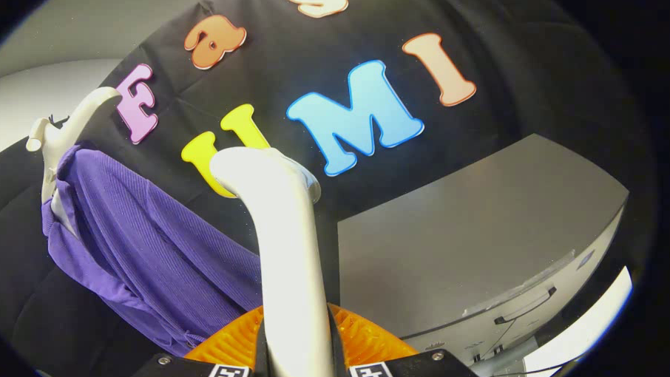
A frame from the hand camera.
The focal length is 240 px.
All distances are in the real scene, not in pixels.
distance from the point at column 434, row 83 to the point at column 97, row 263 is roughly 95.9 centimeters
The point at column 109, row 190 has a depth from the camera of 19.9 centimeters.
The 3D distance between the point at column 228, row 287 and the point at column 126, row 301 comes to 17.9 centimeters.
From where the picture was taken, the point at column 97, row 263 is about 20.6 centimeters away.
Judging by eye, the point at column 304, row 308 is 9.7 centimeters from the camera.
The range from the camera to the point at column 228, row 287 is 26.7 centimeters.
